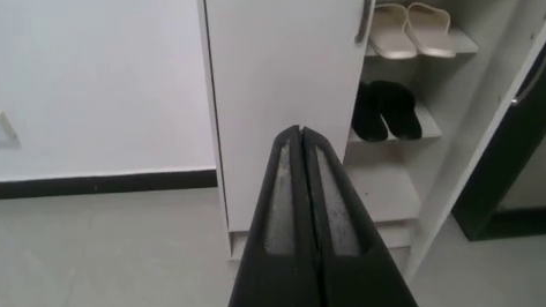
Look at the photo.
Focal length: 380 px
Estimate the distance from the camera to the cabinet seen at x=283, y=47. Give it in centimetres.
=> 54.1
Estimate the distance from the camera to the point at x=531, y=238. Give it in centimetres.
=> 102.6
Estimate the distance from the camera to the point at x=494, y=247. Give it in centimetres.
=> 99.9
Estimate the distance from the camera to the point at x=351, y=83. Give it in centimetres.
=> 60.1
